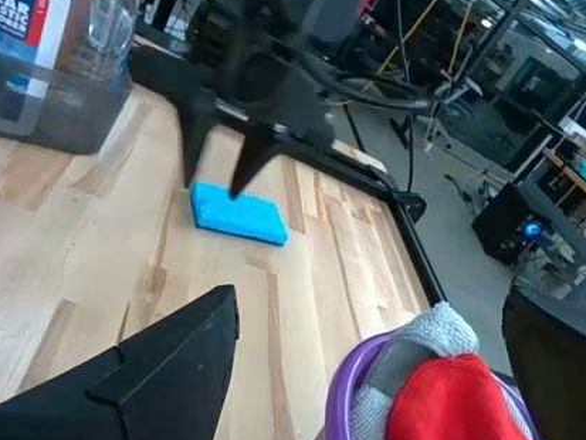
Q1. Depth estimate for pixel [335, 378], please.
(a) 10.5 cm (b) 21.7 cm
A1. (b) 21.7 cm

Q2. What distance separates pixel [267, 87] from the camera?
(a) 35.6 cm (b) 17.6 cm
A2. (a) 35.6 cm

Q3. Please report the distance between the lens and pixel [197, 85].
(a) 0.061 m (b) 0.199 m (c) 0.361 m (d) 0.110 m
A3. (c) 0.361 m

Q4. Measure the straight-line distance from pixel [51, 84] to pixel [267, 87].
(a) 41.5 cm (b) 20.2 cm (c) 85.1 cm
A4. (b) 20.2 cm

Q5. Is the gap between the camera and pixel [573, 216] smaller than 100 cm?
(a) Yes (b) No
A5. (b) No

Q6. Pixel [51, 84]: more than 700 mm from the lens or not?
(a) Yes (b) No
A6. (b) No

